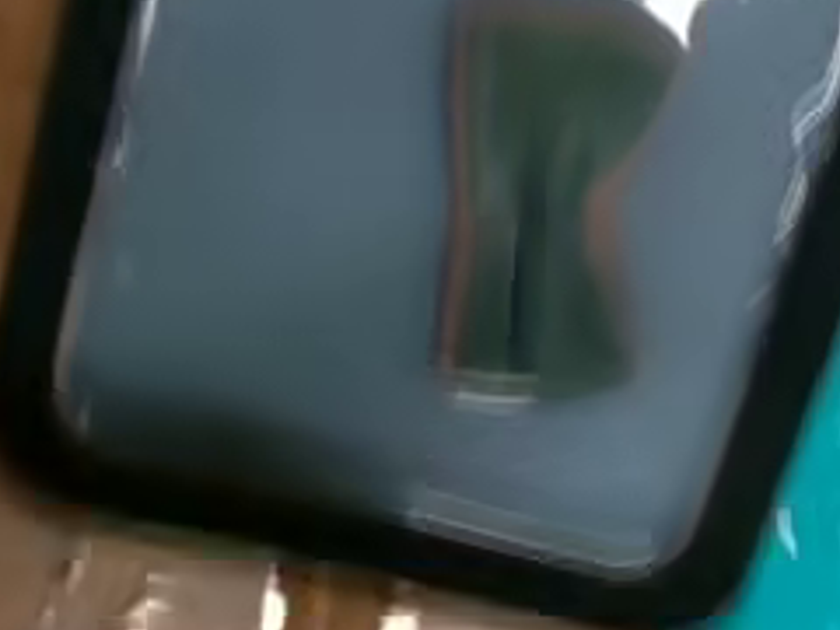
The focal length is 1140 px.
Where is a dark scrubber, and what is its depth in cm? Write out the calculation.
Position in the image: (565, 64)
Endpoints: (544, 397), (569, 6)
Apparent span = √((569 - 544)² + (397 - 6)²) = 392 px
True span ≈ 10.0 cm
Depth = focal length × true span / apparent span = 1140 × 10.0 / 392 = 29.1 cm
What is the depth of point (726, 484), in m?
0.309
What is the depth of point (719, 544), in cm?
31.2
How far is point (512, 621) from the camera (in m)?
0.321
